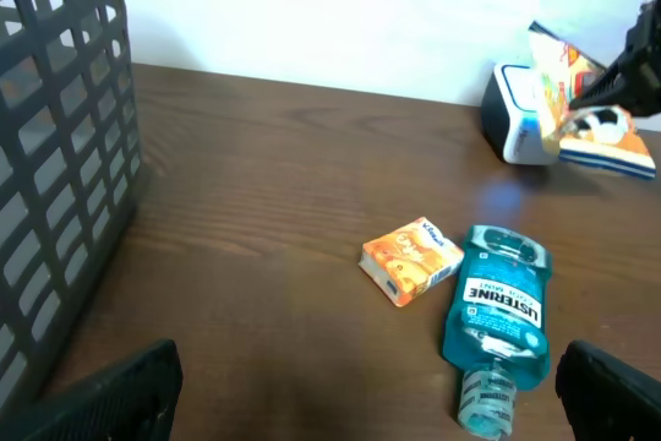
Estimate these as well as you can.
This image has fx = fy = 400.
### How close are the fingertips to the small white box scanner at pixel [514, 116], distance-wise?
Around 44.3 centimeters to the small white box scanner at pixel [514, 116].

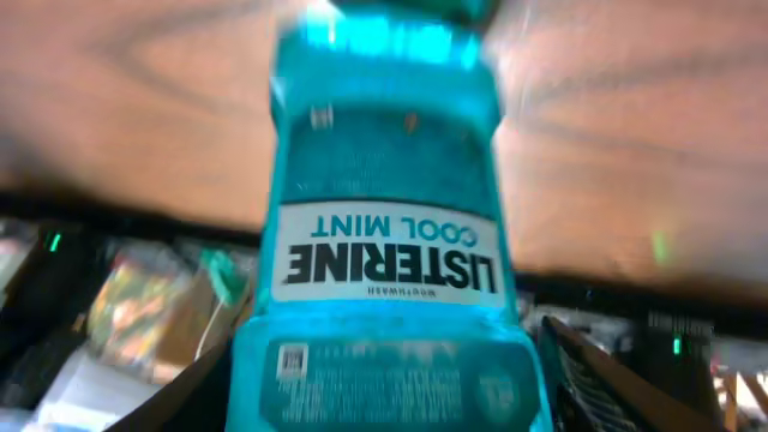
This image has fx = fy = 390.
### How close are the fingertips to the blue Listerine mouthwash bottle at pixel [384, 180], distance-wise?
Around 4.6 centimeters to the blue Listerine mouthwash bottle at pixel [384, 180].

